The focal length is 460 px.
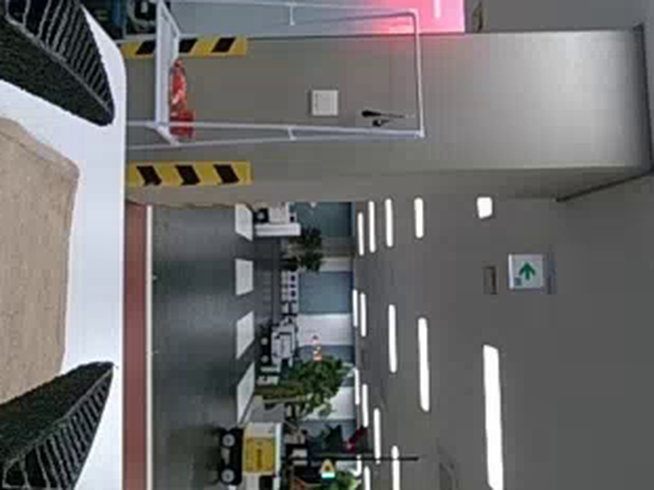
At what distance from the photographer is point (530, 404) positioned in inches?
135.34

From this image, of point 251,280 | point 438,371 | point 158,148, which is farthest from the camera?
point 251,280

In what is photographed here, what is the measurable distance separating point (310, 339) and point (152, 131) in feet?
26.351

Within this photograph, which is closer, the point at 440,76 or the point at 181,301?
the point at 440,76

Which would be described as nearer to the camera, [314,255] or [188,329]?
[188,329]

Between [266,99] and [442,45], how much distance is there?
2.920 ft

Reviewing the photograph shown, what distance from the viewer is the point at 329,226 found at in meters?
9.908

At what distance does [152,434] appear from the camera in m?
3.084

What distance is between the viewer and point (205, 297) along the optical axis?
4.660m

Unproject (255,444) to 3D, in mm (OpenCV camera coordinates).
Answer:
(-824, 2292, 5178)

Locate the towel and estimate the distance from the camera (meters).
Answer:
[9,266], 0.379 meters

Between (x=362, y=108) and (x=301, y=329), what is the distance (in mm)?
7945

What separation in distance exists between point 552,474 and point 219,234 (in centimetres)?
406.7

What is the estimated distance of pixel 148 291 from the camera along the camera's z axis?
304.4 cm

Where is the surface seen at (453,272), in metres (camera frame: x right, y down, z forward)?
(1.405, 0.306, 5.217)

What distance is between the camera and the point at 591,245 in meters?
2.696

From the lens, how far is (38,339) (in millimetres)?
423

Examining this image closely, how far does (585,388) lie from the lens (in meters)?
2.788
